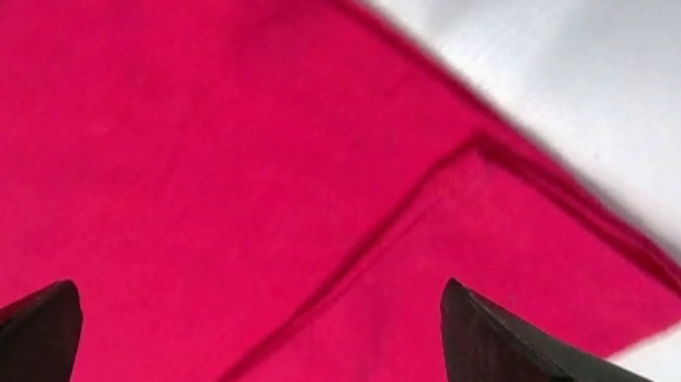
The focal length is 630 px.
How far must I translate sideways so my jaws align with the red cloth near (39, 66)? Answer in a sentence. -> The lateral offset of the red cloth from the gripper fingertips is 3.0 in to the left.
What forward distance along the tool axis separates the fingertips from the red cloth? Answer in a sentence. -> Along the gripper's pointing direction, the red cloth lies ahead of the fingertips by 3.7 in.
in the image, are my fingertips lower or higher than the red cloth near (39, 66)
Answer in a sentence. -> The fingertips are lower in the image.
